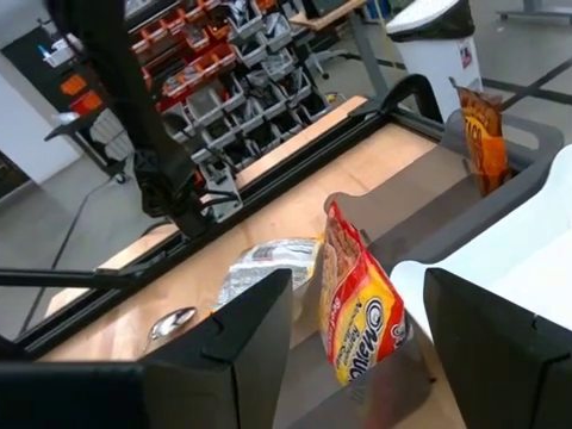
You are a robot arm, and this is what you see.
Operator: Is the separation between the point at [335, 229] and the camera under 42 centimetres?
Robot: yes
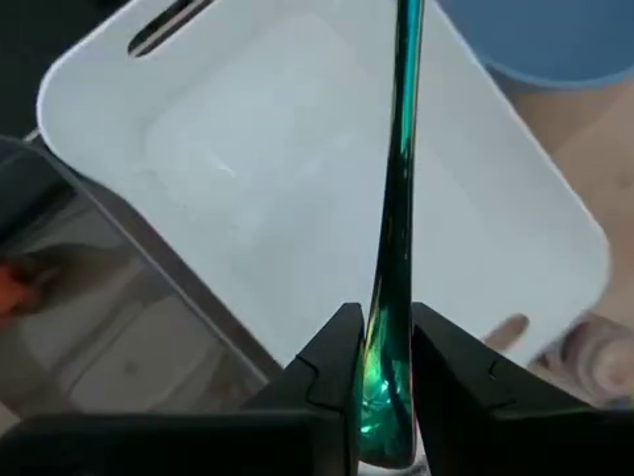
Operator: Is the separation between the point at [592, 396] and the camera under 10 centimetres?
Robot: no
